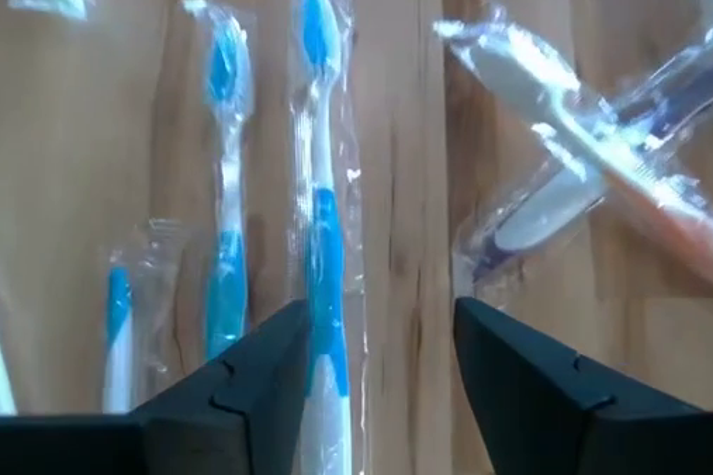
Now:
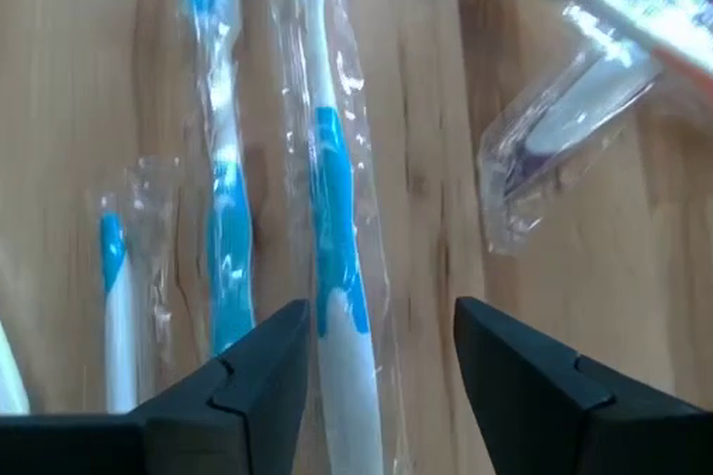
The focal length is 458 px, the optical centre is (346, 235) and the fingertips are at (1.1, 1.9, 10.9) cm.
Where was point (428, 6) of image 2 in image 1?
[419, 108]
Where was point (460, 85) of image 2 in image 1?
[442, 180]
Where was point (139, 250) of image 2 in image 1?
[143, 306]
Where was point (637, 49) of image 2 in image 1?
[591, 168]
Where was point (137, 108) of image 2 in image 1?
[152, 175]
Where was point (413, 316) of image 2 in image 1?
[387, 381]
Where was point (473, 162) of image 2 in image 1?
[448, 250]
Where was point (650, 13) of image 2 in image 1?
[601, 138]
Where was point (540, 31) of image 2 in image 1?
[514, 138]
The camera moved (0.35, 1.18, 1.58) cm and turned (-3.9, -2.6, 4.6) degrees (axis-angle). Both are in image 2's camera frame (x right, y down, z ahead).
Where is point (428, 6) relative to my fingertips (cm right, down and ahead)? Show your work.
In image 1: (419, 108)
Lens distortion: small
Without the rotation = (419, 108) rotated by (3.9, 2.6, -4.6) degrees = (430, 66)
Disparity in y = 66 − 6 = 60 px
Pixels from centre = 66 − 235 = -169 px
Depth = (focal length × move down − pixels from centre × move ahead) ÷ disparity = (458 × 1.18 − (-169) × 1.58) ÷ 60 = (540.44 − (-267.02)) ÷ 60 = 807.46 ÷ 60 = 13.5 cm
Right of the camera = (x − centre x) × depth ÷ focal length = (428 − 346) × 13.5 ÷ 458 = 2.4 cm
Down from the camera = (y − centre y) × depth ÷ focal length = (6 − 235) × 13.5 ÷ 458 = -6.8 cm
From the fingertips = (right, down, depth) − fingertips = (2.4, -6.8, 13.5) − (1.1, 1.9, 10.9) = (1.3, -8.7, 2.6) cm
If I closed now, would that point be between the fingertips? no
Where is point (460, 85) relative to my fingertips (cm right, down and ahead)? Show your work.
In image 1: (442, 180)
Lens distortion: small
Without the rotation = (442, 180) rotated by (3.9, 2.6, -4.6) degrees = (459, 139)
Disparity in y = 139 − 85 = 54 px
Pixels from centre = 139 − 235 = -96 px
Depth = (focal length × move down − pixels from centre × move ahead) ÷ disparity = (458 × 1.18 − (-96) × 1.58) ÷ 54 = (540.44 − (-151.68)) ÷ 54 = 692.12 ÷ 54 = 12.8 cm
Right of the camera = (x − centre x) × depth ÷ focal length = (460 − 346) × 12.8 ÷ 458 = 3.2 cm
Down from the camera = (y − centre y) × depth ÷ focal length = (85 − 235) × 12.8 ÷ 458 = -4.2 cm
From the fingertips = (right, down, depth) − fingertips = (3.2, -4.2, 12.8) − (1.1, 1.9, 10.9) = (2.1, -6.1, 1.9) cm
If I closed now, would that point be between the fingertips? no
